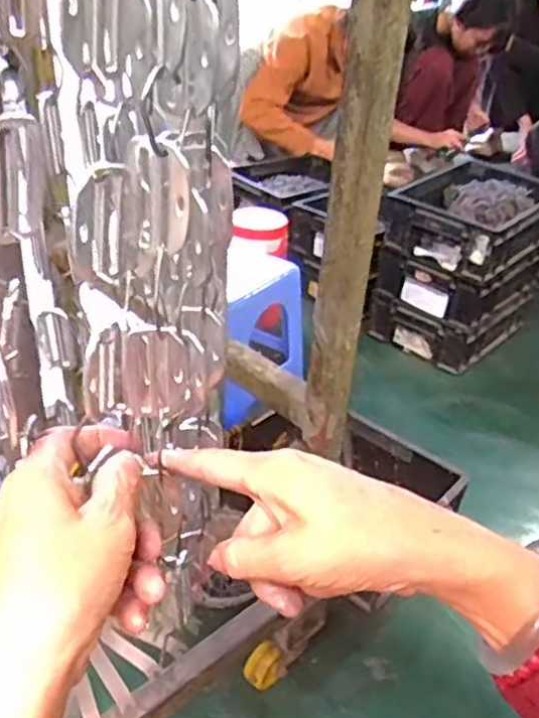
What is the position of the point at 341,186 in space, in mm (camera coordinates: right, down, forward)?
(54, -127, 534)

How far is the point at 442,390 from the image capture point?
1.398m

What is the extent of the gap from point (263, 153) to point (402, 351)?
33.46 inches

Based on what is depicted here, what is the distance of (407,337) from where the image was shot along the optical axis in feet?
4.980

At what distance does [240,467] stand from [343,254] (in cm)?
27.5

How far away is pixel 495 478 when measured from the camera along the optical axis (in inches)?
49.12

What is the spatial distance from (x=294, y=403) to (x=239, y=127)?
1.587 m

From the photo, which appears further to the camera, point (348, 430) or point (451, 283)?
point (451, 283)

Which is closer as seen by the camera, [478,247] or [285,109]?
[478,247]

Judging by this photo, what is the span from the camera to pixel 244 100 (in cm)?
201.6

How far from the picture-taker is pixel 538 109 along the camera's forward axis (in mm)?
2454

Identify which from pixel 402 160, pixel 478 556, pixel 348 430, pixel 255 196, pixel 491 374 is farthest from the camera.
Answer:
pixel 402 160

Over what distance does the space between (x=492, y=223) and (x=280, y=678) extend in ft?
3.392

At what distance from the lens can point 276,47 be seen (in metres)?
1.930

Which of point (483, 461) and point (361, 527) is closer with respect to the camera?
point (361, 527)

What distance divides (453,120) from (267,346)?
146.5 centimetres

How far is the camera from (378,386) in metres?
1.474

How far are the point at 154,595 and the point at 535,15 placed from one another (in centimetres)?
258.6

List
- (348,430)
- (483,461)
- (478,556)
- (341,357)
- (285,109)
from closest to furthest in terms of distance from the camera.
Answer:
(478,556), (341,357), (348,430), (483,461), (285,109)

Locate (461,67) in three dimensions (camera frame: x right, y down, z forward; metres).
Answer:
(0.623, -0.933, 2.335)

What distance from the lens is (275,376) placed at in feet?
2.255

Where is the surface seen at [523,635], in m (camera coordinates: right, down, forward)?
(0.108, 0.118, 0.288)

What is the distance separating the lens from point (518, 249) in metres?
1.433
